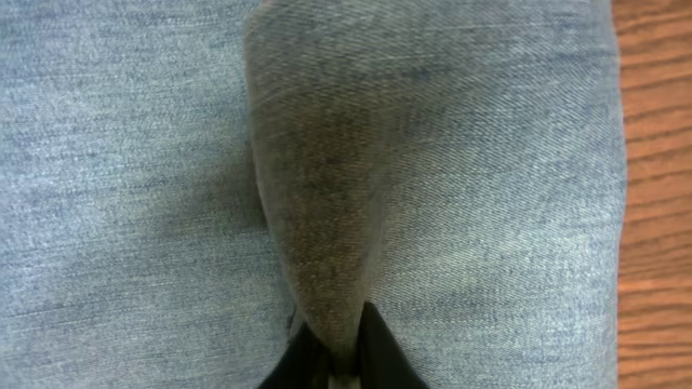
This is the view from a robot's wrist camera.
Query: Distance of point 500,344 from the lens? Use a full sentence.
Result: Measured from the camera, point 500,344 is 5.4 inches away.
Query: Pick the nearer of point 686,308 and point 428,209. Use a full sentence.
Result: Looking at point 686,308 and point 428,209, the camera sits closer to point 428,209.
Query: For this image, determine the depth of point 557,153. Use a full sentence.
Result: From where the picture was taken, point 557,153 is about 5.2 inches away.
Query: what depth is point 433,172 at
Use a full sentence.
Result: Point 433,172 sits 5.2 inches from the camera.
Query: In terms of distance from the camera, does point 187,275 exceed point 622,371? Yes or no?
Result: no
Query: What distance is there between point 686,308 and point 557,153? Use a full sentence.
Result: In the real scene, point 686,308 and point 557,153 are separated by 4.1 inches, point to point.
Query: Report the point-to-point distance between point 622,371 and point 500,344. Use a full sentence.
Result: Point 622,371 and point 500,344 sit about 2.8 inches from each other.
